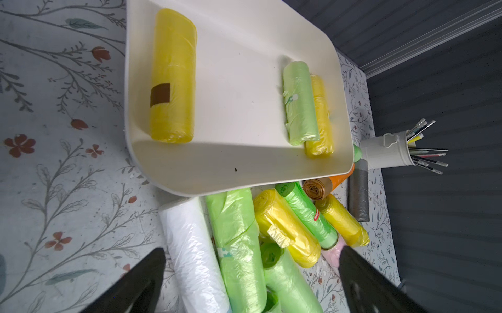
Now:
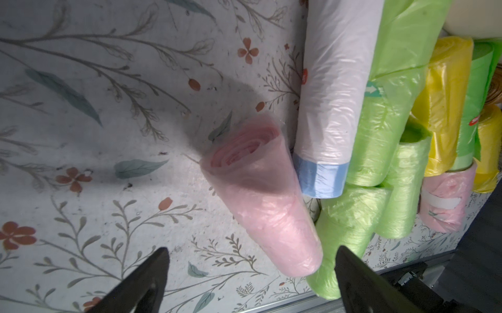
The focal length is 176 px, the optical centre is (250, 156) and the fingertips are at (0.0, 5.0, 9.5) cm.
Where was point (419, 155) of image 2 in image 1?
[286, 266]
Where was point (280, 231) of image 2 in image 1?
out of view
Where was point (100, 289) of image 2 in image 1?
out of view
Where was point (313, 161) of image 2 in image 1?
out of view
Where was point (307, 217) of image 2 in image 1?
out of view
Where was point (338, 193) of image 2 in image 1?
out of view
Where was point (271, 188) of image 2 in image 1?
out of view
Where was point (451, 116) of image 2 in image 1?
[292, 231]
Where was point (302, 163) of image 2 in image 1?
out of view
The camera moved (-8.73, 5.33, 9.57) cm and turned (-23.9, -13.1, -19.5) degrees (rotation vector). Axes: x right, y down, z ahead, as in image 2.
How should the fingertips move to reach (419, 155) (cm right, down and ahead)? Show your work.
In image 1: (286, 266)
Lens distortion: small
With the camera's turn undone = (286, 266) rotated by (23.9, 13.1, 19.5) degrees = (297, 196)
Parallax in x = 297 − 419 = -122 px
Pixels from centre = 297 − 250 = 47 px
Depth = (focal length × move right − pixels from centre × move ahead) / parallax = (176 × (-8.73) − 47 × 9.57) / (-122) = (-1536.48 − 449.79) / (-122) = -1986.27 / (-122) = 16.3 cm
Right of the camera = (x − centre x) × depth / focal length = (419 − 250) × 16.3 / 176 = 15.7 cm
Down from the camera = (y − centre y) × depth / focal length = (155 − 156) × 16.3 / 176 = -0.1 cm
From the fingertips = (right, down, depth) − fingertips = (15.7, -0.1, 16.3) − (0.0, 5.0, 9.5) = (15.7, -5.1, 6.8) cm
Between the fingers? no
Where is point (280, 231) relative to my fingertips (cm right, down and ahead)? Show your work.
In image 1: out of view, so can't triangulate
Depth by eye ≈ 12.8 cm
Right of the camera ≈ 2.2 cm
Down from the camera ≈ 5.1 cm
From the fingertips = (right, down, depth) − fingertips = (2.2, 5.1, 12.8) − (0.0, 5.0, 9.5) = (2.2, 0.1, 3.3) cm
Between the fingers? no
